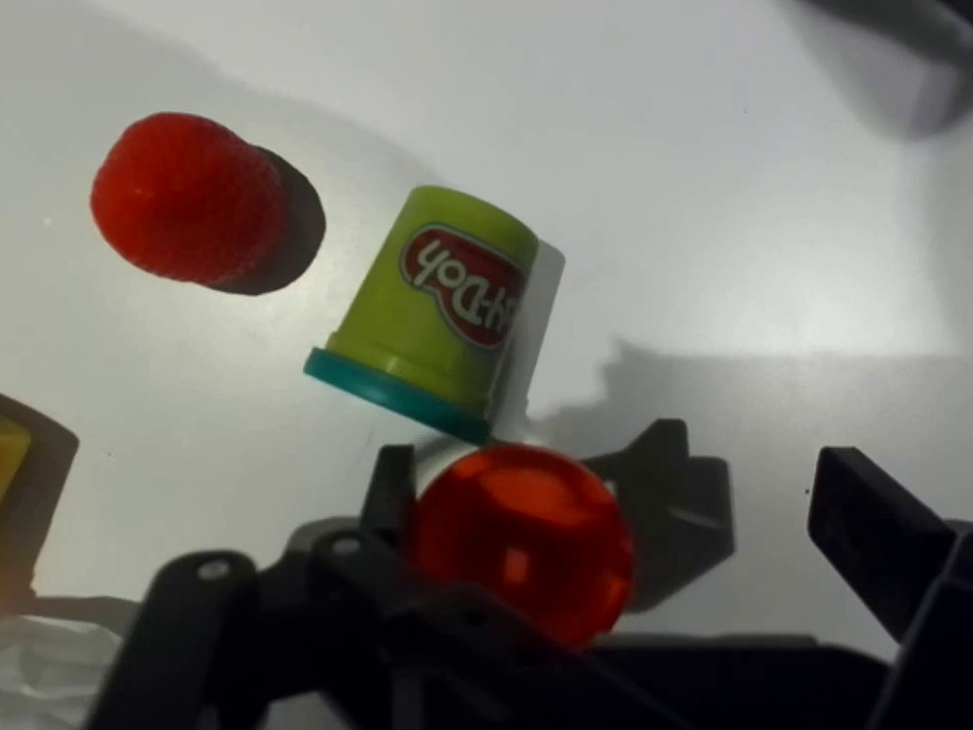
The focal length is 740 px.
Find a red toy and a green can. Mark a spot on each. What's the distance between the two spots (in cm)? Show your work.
Red toy: at (186, 194), depth ≈ 17.4 cm
Green can: at (413, 356), depth ≈ 17.3 cm
Gap across the image ≈ 6.5 cm
Depth gap = 17.4 − 17.3 = 0.1 cm
Straight-line distance = √(gap across the image² + depth gap²) = √(6.5² + 0.1²) = 6.5 cm
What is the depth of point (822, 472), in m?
0.15
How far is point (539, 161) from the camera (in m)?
0.21
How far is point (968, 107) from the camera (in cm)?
20.8
